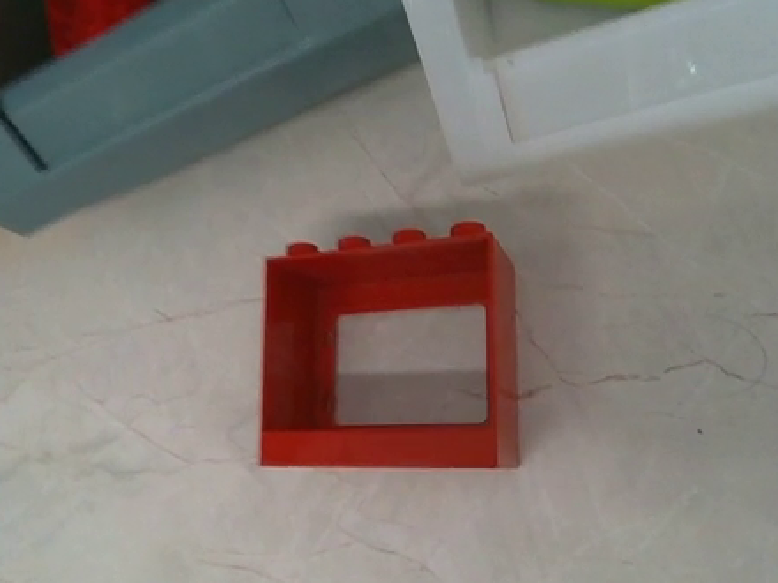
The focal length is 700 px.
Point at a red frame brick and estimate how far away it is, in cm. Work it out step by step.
Location: (391, 446)
Opposite edges: (389, 241), (389, 467)
Apparent size = 467 − 241 = 226 px
Real size ≈ 5.9 cm
Distance = focal length × real size / apparent size = 700 × 5.9 / 226 = 18.3 cm
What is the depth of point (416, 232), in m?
0.18
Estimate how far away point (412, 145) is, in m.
0.21
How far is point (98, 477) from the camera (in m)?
0.24
